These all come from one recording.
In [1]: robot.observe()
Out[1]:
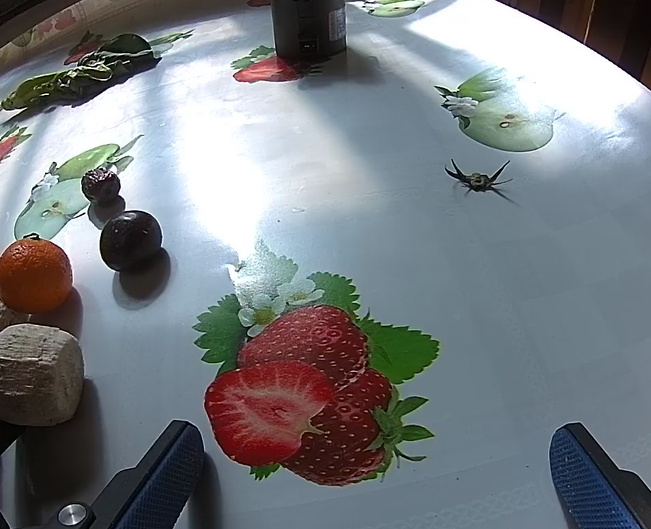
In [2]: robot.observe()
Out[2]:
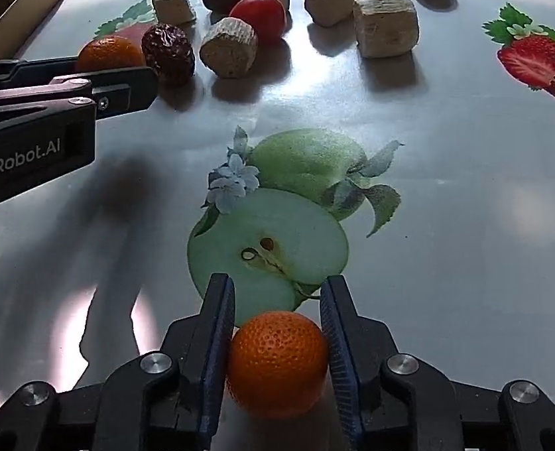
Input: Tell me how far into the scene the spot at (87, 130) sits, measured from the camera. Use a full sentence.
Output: From the lens, the spot at (87, 130) is about 92 millimetres away.
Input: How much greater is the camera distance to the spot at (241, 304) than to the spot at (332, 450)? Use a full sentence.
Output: Along the optical axis, the spot at (241, 304) is offset behind the spot at (332, 450) by 29 millimetres.
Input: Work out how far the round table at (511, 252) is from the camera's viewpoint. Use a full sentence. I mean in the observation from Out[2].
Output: From the lens, the round table at (511, 252) is about 134 millimetres away.
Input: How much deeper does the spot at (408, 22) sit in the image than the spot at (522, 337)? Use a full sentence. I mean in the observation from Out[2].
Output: Along the depth axis, the spot at (408, 22) lies beyond the spot at (522, 337) by 55 millimetres.
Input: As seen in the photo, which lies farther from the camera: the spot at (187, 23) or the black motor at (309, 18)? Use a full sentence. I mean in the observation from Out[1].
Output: Seen from the camera, of the spot at (187, 23) and the black motor at (309, 18) the further one is the spot at (187, 23).
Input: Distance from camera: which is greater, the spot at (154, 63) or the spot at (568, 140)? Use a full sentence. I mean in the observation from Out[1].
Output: Of the spot at (154, 63) and the spot at (568, 140), the one farther from the camera is the spot at (154, 63).
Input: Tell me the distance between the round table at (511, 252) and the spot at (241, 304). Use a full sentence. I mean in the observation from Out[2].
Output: The spot at (241, 304) lies at a distance from the round table at (511, 252) of about 101 millimetres.
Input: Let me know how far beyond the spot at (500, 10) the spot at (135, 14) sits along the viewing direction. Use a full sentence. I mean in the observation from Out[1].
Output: The spot at (135, 14) is farther from the camera than the spot at (500, 10) by 197 millimetres.
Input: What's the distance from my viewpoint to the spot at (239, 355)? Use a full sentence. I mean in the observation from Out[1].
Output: The range from the camera to the spot at (239, 355) is 131 millimetres.
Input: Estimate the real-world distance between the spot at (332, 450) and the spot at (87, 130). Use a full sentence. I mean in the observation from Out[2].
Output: The vector from the spot at (332, 450) to the spot at (87, 130) has a length of 115 millimetres.
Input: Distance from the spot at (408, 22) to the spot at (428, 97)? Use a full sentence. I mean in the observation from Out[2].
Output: The spot at (428, 97) and the spot at (408, 22) are 39 millimetres apart.
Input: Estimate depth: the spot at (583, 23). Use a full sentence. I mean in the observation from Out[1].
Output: Seen from the camera, the spot at (583, 23) lies at a depth of 841 millimetres.
